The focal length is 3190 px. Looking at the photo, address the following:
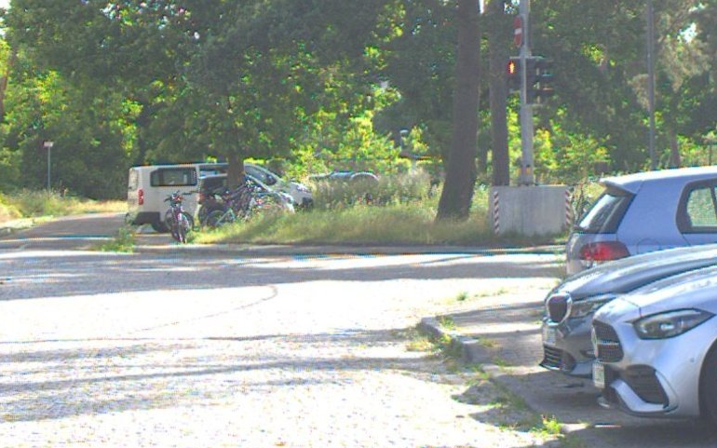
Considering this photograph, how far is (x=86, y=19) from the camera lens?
7942cm

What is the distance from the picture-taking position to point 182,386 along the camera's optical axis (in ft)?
72.4

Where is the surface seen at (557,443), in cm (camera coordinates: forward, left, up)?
(1828, -113, -125)

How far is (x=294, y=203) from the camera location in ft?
237

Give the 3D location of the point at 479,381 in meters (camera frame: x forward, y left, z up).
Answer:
(23.44, -0.88, -1.15)

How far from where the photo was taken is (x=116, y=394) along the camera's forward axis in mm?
21476

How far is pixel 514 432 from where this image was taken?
18.8 meters

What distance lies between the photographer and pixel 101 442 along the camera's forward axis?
17.6 metres

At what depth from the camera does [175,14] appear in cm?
7767

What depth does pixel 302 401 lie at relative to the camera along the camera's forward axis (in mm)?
20585

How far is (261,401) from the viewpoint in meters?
20.5
